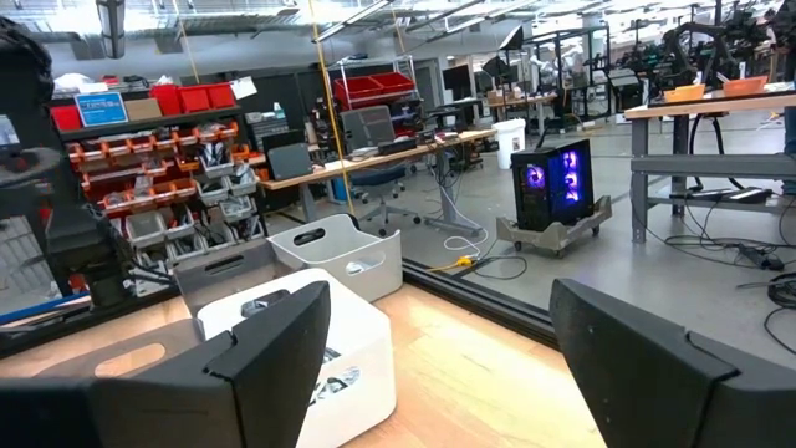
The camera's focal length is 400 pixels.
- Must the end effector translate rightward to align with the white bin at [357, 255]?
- No
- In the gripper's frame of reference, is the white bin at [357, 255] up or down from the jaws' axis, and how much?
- Shift 157 mm down.
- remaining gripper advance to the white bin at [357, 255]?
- Something like 364 mm.
